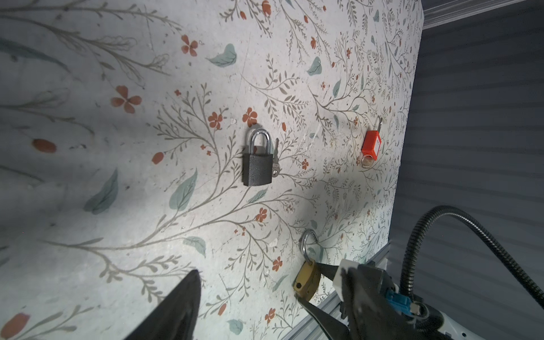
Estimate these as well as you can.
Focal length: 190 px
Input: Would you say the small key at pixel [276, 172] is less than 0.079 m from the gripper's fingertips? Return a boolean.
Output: False
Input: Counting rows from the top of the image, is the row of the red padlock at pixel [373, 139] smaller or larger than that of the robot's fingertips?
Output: Smaller
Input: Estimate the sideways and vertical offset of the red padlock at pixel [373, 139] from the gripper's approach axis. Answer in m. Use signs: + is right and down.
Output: [0.204, 0.031]
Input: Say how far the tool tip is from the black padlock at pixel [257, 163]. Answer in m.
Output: 0.101
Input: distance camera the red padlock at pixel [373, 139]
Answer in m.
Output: 0.376
